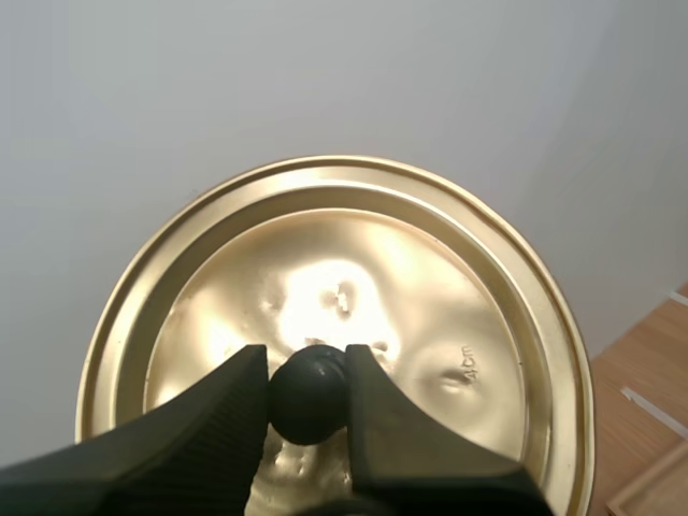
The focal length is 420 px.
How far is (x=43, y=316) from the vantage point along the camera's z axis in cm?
38.3

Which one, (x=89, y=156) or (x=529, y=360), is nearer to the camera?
(x=529, y=360)

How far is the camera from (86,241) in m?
0.372

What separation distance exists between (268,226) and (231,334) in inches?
1.57

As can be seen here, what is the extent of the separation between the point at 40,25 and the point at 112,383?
32.4 centimetres

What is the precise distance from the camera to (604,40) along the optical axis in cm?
42.9

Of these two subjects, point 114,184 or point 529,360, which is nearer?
point 529,360

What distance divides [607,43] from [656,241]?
0.781 feet

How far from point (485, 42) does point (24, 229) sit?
0.457m

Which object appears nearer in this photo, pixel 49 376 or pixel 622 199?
pixel 49 376

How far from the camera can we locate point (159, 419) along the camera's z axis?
7.7cm

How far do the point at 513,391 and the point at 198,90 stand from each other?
345mm

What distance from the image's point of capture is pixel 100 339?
141 millimetres

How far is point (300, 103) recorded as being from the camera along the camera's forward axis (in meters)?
0.381

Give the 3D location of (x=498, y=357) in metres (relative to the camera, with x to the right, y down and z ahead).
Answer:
(0.048, 0.034, 0.136)

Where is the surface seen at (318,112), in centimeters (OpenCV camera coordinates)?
(-2.8, -12.8, 38.6)

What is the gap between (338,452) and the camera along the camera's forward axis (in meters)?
0.129

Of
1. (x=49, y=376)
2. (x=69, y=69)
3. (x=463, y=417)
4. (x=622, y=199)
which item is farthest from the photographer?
(x=622, y=199)

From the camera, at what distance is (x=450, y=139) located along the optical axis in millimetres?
425

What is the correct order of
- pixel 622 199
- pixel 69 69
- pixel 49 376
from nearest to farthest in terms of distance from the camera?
1. pixel 69 69
2. pixel 49 376
3. pixel 622 199

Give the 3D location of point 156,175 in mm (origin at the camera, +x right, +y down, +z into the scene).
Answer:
(-171, -67, 369)

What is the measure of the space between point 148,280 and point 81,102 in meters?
0.280

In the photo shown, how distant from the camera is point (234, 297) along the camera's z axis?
14.5 cm
